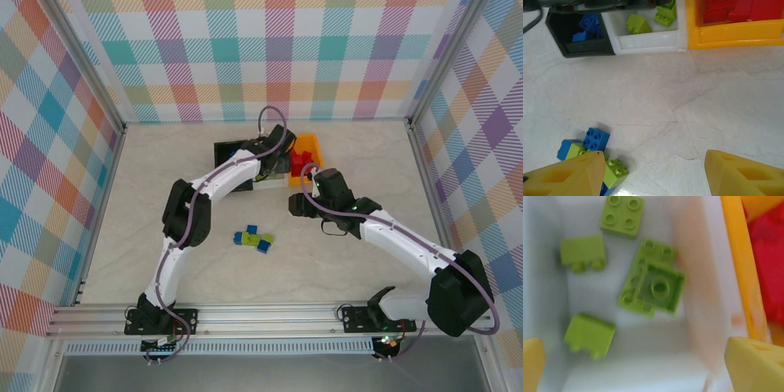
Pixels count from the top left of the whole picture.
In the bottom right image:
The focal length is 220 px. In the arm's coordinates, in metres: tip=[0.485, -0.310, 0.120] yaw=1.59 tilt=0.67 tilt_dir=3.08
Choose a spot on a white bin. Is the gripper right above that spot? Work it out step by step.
White bin: at (697, 272)
Where the gripper would land: (626, 332)
Gap right in the image ~ 0.046 m
Gap up in the image ~ 0.042 m
Image right, in the arm's axes = (cos(yaw), sin(yaw)) = (cos(1.59), sin(1.59)) = (-0.019, 1.000)
Image up, in the arm's axes = (-sin(yaw), cos(yaw)) = (-1.000, -0.019)
Move = gap right * image right + gap up * image up = 0.046 * (-0.019, 1.000) + 0.042 * (-1.000, -0.019) = (-0.043, 0.045) m
New position = tip + move = (0.485, -0.310) + (-0.043, 0.045) = (0.442, -0.265) m
Distance to move = sqrt((-0.043)**2 + 0.045**2) = 0.062 m
Lined up (within 0.02 m)? 0.062 >= 0.02, so no
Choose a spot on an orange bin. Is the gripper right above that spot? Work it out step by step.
Orange bin: at (728, 217)
Where the gripper would land: (626, 332)
Gap right in the image ~ 0.053 m
Gap up in the image ~ 0.067 m
Image right, in the arm's axes = (cos(yaw), sin(yaw)) = (cos(1.59), sin(1.59)) = (-0.019, 1.000)
Image up, in the arm's axes = (-sin(yaw), cos(yaw)) = (-1.000, -0.019)
Move = gap right * image right + gap up * image up = 0.053 * (-0.019, 1.000) + 0.067 * (-1.000, -0.019) = (-0.068, 0.052) m
New position = tip + move = (0.485, -0.310) + (-0.068, 0.052) = (0.417, -0.258) m
Distance to move = sqrt((-0.068)**2 + 0.052**2) = 0.086 m
Lined up (within 0.02 m)? 0.086 >= 0.02, so no
